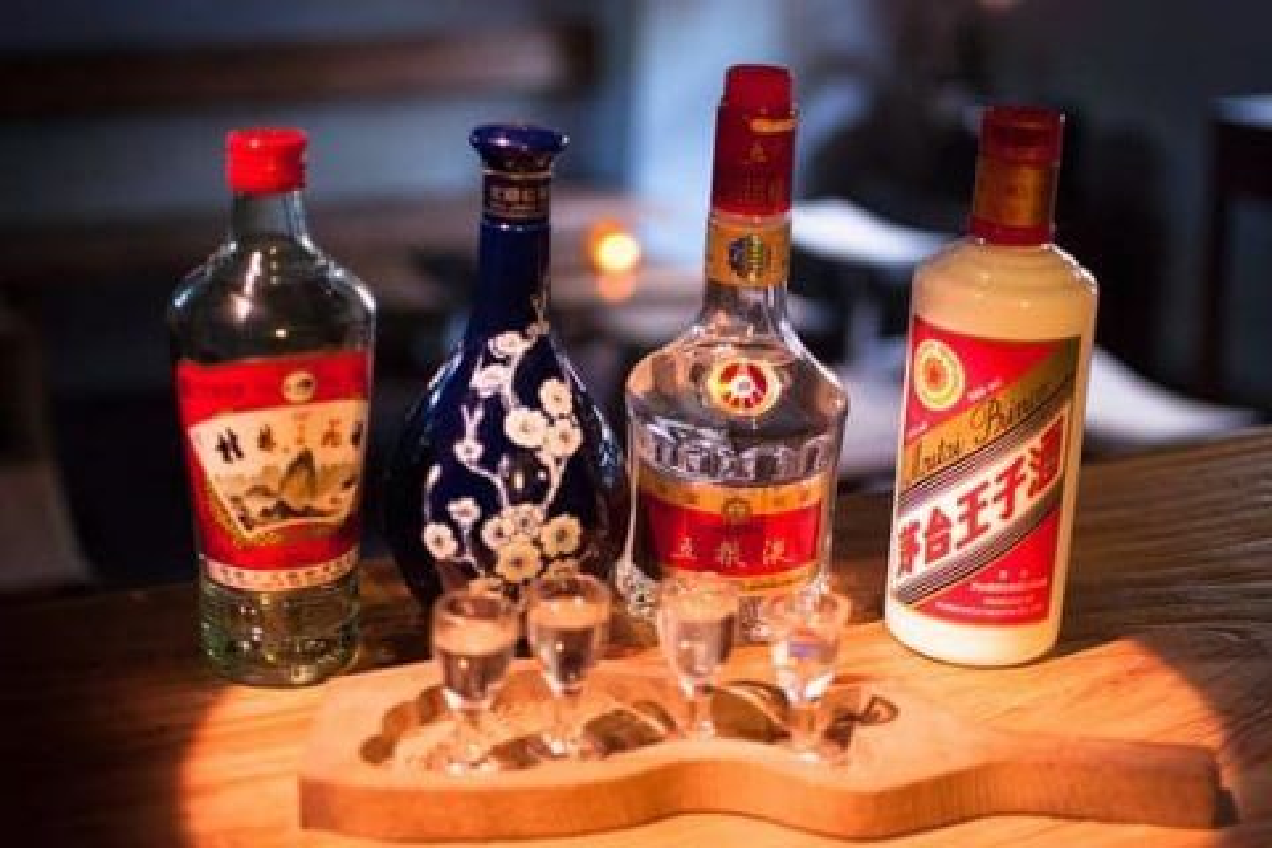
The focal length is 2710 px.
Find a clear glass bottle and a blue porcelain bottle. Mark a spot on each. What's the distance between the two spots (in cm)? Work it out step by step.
Clear glass bottle: at (738, 390), depth ≈ 110.1 cm
Blue porcelain bottle: at (507, 417), depth ≈ 105.8 cm
Gap in the image plane ≈ 9.2 cm
Depth gap = 110.1 − 105.8 = 4.3 cm
Total distance = √(gap in the image plane² + depth gap²) = √(9.2² + 4.3²) = 10.2 cm
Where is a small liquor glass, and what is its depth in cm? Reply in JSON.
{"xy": [568, 650], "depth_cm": 98.9}
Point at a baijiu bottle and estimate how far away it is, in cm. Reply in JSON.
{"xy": [274, 427], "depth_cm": 100.9}
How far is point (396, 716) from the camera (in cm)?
101.8
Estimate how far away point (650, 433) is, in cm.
111.2
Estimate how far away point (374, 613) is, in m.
1.13
